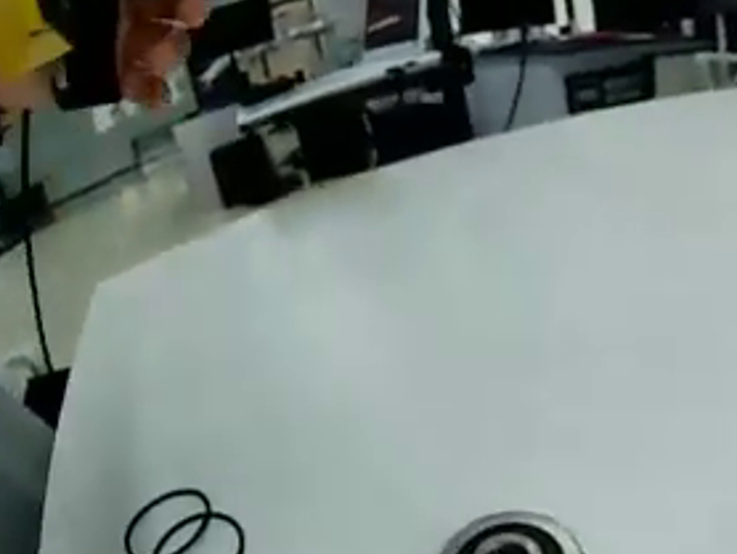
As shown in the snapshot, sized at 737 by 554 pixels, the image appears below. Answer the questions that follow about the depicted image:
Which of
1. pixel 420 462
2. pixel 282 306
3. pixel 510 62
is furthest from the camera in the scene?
pixel 510 62

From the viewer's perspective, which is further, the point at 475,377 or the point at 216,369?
the point at 216,369

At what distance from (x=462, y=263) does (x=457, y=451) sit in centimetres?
17.2

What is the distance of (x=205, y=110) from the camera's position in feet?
12.47

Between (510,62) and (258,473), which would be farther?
(510,62)

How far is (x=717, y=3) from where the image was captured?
1.84m

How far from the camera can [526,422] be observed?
0.21m

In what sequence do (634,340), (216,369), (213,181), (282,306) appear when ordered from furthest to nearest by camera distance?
(213,181) → (282,306) → (216,369) → (634,340)

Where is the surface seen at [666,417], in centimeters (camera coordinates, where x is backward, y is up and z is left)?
(-18.5, -5.3, -11.2)

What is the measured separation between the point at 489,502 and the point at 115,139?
18.684 ft

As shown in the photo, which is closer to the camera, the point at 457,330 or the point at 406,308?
the point at 457,330

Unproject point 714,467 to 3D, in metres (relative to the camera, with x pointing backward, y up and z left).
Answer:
(-0.156, -0.065, -0.116)

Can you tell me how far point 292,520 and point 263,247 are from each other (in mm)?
325

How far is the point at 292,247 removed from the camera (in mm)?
472

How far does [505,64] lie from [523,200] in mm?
1875

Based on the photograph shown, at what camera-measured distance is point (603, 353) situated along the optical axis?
0.23 meters

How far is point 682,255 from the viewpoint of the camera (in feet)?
0.97

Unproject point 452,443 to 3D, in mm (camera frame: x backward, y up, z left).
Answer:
(-209, -65, -31)

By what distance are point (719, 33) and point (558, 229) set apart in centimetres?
232.9

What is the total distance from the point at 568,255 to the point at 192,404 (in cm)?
23.9

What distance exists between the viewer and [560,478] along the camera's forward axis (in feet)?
0.58

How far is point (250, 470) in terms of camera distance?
0.23 metres

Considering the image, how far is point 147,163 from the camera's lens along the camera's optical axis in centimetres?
514.1
